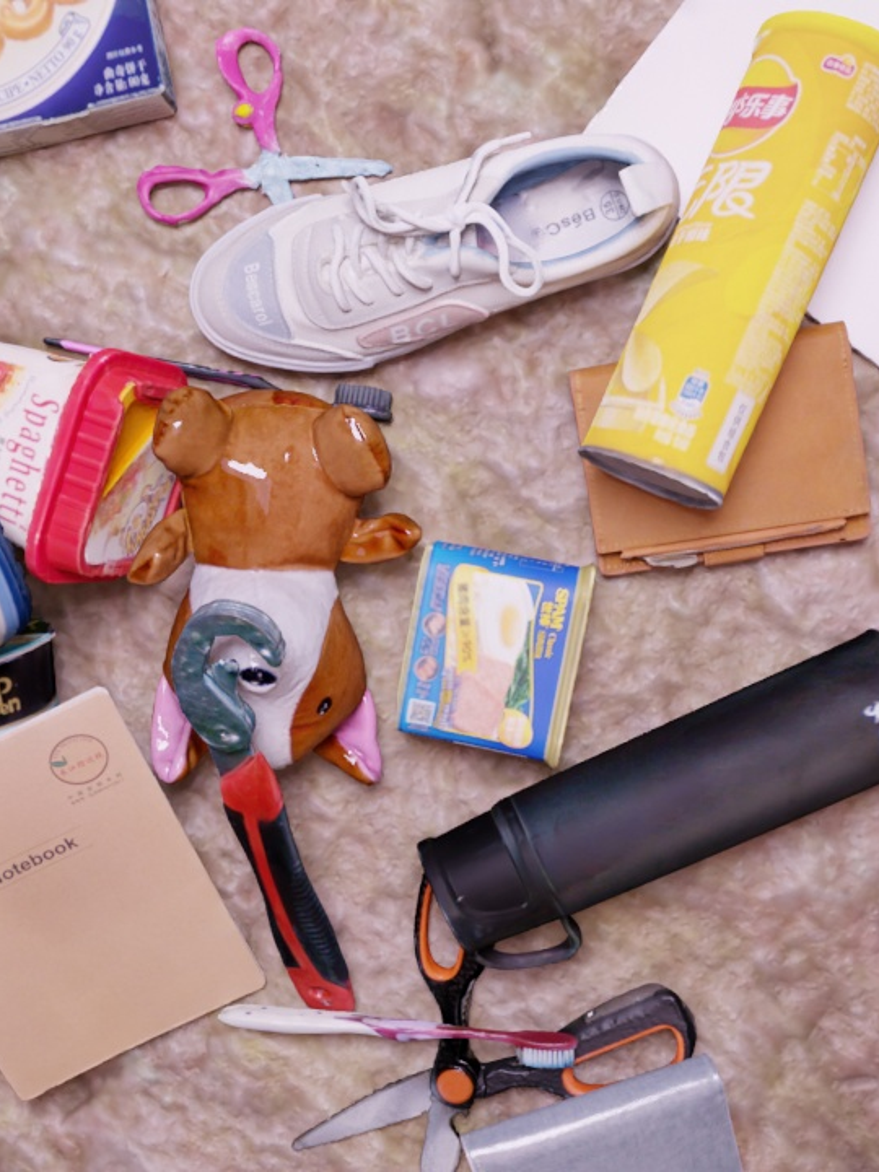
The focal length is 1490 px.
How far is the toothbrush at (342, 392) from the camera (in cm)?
77.3
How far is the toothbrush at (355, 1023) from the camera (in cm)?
77.4
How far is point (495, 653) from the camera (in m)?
0.714
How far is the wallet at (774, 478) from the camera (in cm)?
72.6
